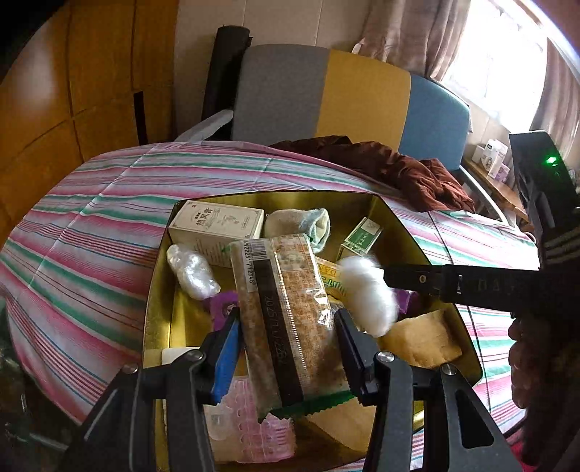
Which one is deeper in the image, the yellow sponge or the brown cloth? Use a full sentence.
Ranking the brown cloth and the yellow sponge by depth, the farther comes out as the brown cloth.

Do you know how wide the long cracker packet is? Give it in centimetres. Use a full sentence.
A gripper closing on the long cracker packet needs an opening of about 4.5 cm.

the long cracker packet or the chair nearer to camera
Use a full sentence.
Comparing the long cracker packet with the chair, the nearer to the camera is the long cracker packet.

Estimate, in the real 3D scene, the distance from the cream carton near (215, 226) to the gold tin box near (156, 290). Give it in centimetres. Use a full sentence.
The cream carton and the gold tin box are 8.8 cm apart.

